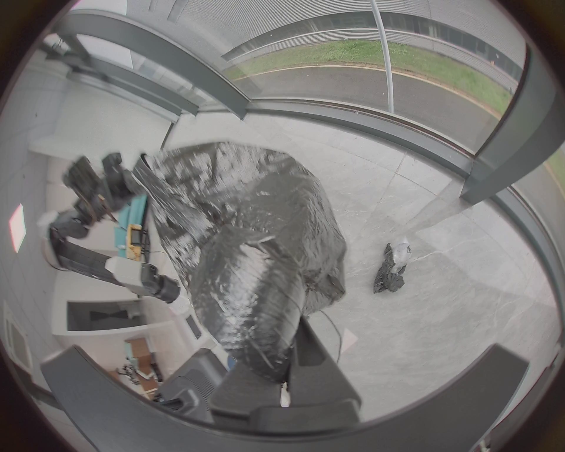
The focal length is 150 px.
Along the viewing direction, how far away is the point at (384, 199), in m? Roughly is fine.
0.50
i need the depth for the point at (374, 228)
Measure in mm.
524
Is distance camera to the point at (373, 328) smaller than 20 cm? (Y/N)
N
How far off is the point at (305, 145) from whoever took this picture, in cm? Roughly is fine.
72
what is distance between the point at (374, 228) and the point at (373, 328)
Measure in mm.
391
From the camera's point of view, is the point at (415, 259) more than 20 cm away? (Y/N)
Y
